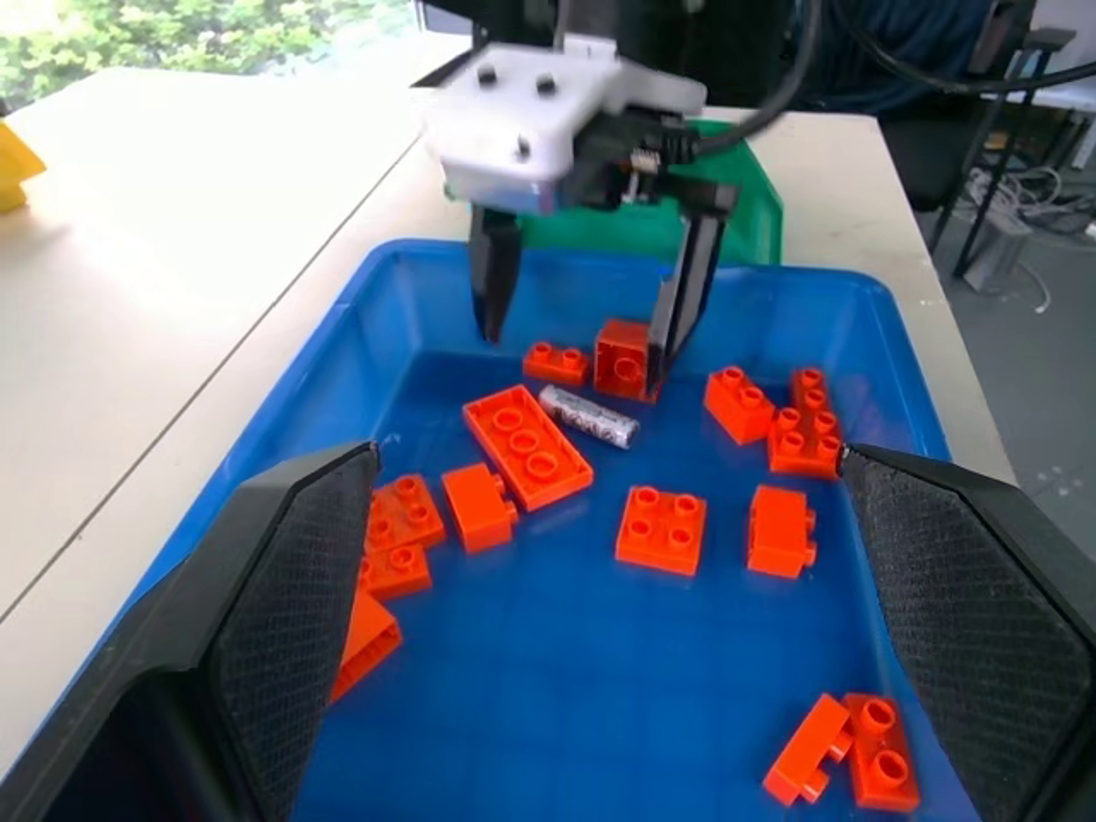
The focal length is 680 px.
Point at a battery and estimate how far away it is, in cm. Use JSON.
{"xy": [569, 410], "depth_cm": 30.2}
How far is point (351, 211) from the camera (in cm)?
48.4
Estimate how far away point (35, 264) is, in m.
0.440
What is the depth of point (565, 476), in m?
0.276
